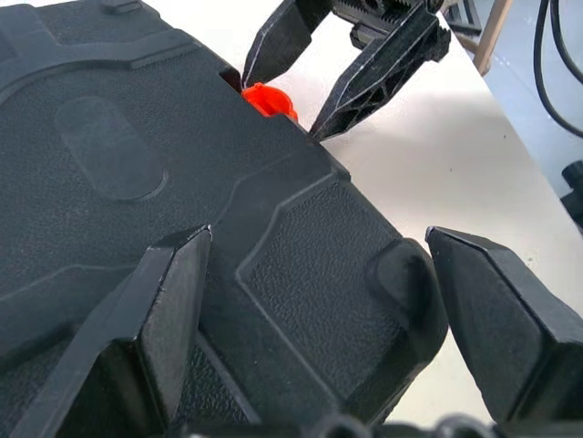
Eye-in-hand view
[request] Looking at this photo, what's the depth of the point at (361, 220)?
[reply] 12.3 cm
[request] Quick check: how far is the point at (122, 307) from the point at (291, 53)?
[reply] 16.6 cm
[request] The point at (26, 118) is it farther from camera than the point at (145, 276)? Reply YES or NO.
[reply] YES
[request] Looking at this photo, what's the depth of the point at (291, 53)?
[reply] 18.9 cm
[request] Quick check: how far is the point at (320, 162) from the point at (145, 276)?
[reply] 8.4 cm
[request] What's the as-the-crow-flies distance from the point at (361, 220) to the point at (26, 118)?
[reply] 12.8 cm
